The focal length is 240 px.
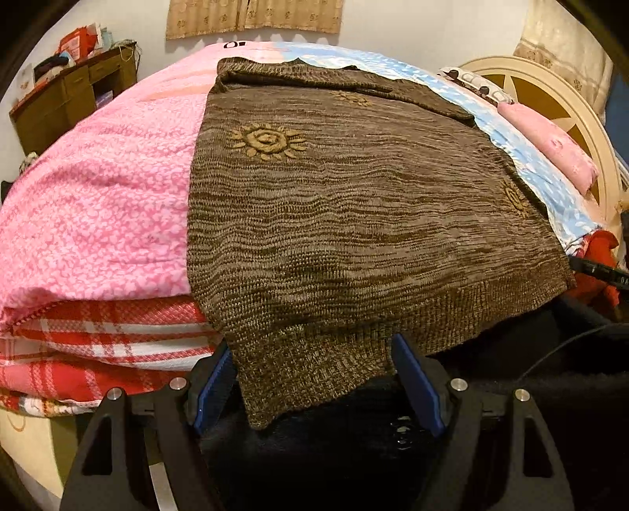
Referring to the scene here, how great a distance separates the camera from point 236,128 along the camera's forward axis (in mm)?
148

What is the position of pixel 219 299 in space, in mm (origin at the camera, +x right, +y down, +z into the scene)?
(-40, 12, 94)

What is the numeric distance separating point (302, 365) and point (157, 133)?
188mm

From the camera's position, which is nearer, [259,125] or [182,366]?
[182,366]

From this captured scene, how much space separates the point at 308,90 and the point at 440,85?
28.61 inches

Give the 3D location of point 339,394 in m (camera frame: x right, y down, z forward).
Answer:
(0.011, 0.055, 0.098)

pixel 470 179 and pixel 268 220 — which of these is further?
pixel 470 179

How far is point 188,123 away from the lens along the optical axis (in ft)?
0.48

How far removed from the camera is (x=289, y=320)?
0.333 ft

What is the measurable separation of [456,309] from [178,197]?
17.3 cm

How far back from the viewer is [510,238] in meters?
0.16

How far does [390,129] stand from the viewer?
0.19 meters

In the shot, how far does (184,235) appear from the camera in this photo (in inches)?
4.02

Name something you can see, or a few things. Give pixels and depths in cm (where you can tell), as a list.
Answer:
- pink blanket [98, 208]
- cream headboard [566, 106]
- brown knitted sweater [354, 220]: 12.6 cm
- pink pillow [547, 146]
- blue bedspread [527, 157]
- wooden desk [75, 98]

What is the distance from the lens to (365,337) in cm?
11.1

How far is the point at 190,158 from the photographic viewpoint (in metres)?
0.12

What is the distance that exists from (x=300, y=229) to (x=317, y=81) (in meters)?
0.27

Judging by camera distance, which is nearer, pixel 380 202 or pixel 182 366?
pixel 182 366
